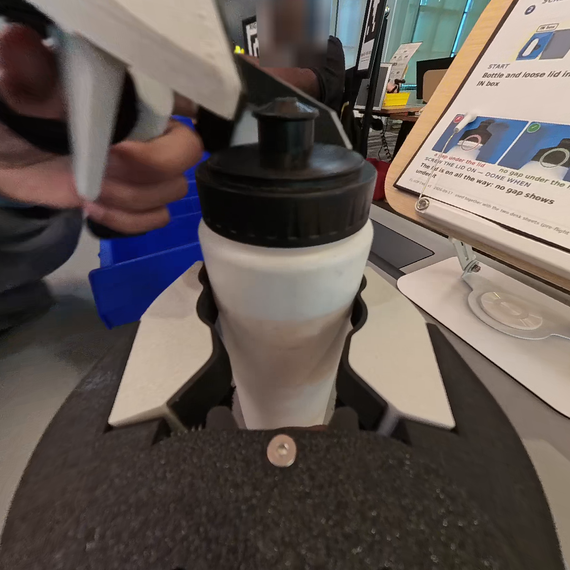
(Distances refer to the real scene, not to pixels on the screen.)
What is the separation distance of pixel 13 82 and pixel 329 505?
154 millimetres

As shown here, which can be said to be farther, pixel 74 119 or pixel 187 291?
pixel 187 291

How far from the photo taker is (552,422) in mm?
207

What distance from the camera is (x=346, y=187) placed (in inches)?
2.67

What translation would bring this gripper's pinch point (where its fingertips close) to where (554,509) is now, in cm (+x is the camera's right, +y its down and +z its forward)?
(18.6, 16.5, 2.2)

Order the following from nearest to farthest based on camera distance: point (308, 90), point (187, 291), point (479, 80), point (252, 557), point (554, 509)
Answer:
point (252, 557) → point (187, 291) → point (554, 509) → point (479, 80) → point (308, 90)

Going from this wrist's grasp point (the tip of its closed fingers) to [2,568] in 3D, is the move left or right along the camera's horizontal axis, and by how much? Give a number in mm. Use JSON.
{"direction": "left", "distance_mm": 45}

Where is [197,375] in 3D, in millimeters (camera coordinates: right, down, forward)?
(-25, 25, 67)

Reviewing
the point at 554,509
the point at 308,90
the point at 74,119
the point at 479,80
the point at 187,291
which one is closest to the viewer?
the point at 74,119

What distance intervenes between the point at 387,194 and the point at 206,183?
270 mm

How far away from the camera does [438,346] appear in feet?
0.256

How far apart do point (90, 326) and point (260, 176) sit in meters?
0.333

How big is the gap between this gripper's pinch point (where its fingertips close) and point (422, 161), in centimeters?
22.3

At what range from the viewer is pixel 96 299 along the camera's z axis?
0.226 m

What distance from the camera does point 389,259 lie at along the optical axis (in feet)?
1.308

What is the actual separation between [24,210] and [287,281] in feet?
0.710

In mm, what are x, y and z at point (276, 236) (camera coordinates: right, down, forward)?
(-2, -14, 71)

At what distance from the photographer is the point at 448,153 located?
239 millimetres

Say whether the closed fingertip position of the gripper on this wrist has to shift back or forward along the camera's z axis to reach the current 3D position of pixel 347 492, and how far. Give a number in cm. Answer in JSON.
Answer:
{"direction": "back", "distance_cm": 9.9}

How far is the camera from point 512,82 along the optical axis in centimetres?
20.9

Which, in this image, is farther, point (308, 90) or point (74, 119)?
point (308, 90)

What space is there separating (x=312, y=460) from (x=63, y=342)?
0.345 meters

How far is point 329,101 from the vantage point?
1040mm

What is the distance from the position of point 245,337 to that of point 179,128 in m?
0.118

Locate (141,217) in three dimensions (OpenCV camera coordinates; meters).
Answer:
(-0.086, -0.041, 0.144)

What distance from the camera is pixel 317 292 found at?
83mm
